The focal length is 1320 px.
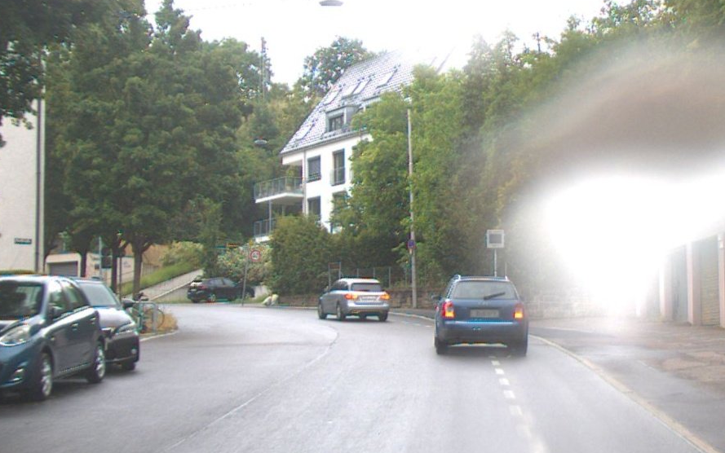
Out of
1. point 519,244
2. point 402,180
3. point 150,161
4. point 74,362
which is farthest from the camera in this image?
point 402,180

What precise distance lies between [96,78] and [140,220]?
5536 millimetres

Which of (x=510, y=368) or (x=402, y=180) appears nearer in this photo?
(x=510, y=368)

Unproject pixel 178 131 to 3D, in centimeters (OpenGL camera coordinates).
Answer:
(-605, 300, -4476)

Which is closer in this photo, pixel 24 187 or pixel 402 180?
pixel 24 187

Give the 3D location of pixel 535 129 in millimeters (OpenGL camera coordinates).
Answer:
(7160, 3862, -54393)

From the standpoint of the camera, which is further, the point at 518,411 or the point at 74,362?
the point at 74,362

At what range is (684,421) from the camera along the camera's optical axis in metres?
13.0

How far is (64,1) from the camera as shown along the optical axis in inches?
660

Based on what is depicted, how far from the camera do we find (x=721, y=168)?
3412cm

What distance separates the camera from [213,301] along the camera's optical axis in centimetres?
8022

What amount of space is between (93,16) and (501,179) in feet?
106

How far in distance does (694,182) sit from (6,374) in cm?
2446

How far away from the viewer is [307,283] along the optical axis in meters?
70.1

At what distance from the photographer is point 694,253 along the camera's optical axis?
37048 mm

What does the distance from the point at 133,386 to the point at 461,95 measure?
134ft

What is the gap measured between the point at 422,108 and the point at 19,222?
92.7ft

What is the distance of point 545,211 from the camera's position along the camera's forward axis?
49.4 metres

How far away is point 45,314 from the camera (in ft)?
57.1

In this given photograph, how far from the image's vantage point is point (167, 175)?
146ft

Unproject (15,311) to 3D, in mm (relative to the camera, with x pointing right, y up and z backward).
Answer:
(-4814, -1142, -19020)

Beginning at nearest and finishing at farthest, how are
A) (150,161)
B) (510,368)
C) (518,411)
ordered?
1. (518,411)
2. (510,368)
3. (150,161)

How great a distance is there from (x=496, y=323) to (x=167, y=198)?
22.9m
